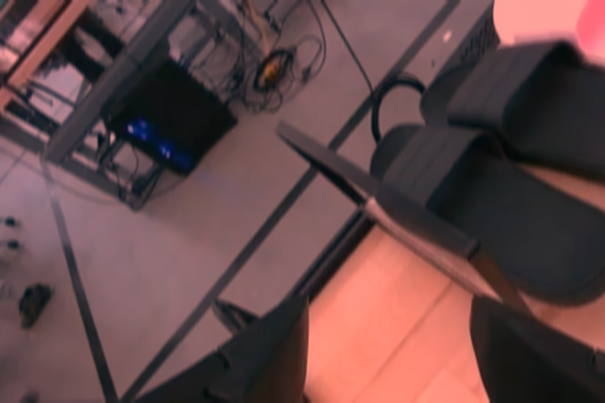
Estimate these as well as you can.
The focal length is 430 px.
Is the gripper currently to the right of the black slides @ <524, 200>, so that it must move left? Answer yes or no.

no

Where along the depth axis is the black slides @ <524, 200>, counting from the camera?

0.323 meters

